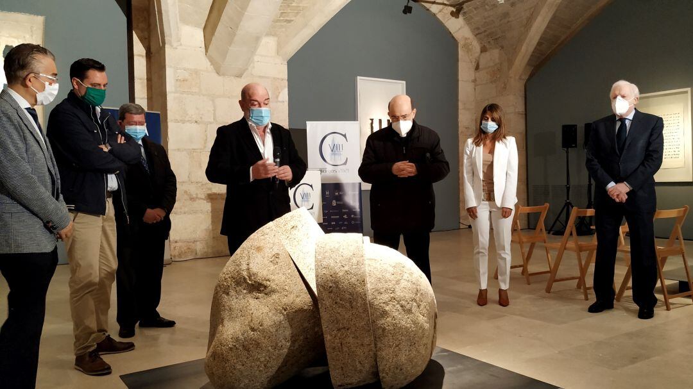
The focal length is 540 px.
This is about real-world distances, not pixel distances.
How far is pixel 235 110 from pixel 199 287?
9.73 ft

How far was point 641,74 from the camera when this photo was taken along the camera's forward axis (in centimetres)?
873

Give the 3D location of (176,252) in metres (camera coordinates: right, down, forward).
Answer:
(-2.27, 0.77, 7.20)

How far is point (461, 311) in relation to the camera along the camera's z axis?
4.20 metres

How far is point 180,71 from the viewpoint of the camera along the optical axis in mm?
7055

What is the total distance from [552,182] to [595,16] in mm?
3004

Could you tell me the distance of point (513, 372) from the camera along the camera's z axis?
2.60 metres

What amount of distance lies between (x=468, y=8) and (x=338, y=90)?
125 inches

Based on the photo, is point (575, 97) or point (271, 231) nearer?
point (271, 231)

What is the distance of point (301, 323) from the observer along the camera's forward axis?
2.27m

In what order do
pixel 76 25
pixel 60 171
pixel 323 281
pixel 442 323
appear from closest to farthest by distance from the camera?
pixel 323 281
pixel 60 171
pixel 442 323
pixel 76 25

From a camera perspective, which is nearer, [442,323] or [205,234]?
[442,323]

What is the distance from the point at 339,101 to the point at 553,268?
205 inches

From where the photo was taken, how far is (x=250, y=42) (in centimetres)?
675

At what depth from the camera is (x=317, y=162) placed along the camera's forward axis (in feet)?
21.9

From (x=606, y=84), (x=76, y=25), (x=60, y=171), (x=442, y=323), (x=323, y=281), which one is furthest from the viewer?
(x=606, y=84)

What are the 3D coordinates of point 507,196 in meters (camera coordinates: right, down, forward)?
(1.25, 0.01, 4.20)

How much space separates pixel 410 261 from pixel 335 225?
14.8 feet

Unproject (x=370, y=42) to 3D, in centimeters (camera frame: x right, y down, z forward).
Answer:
(42, -266, 942)

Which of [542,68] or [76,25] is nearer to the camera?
[76,25]

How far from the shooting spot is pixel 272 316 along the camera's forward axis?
2223 mm

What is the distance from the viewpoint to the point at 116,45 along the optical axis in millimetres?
7133

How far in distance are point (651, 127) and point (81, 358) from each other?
4080 mm
